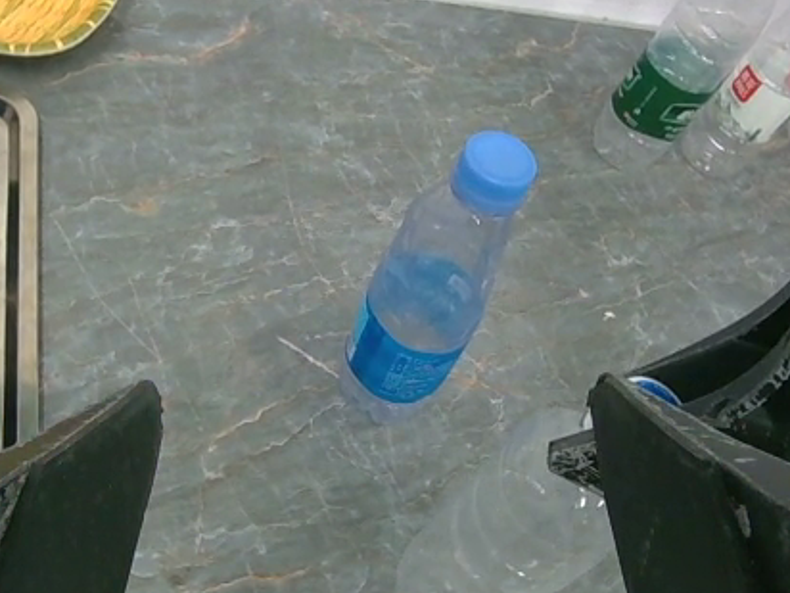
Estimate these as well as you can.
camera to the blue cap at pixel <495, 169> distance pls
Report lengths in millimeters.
306

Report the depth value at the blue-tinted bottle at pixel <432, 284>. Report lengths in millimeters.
351

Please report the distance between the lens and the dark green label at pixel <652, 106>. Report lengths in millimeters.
596

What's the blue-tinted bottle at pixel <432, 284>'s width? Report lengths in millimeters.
53

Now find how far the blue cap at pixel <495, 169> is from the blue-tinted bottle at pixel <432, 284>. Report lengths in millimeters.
68

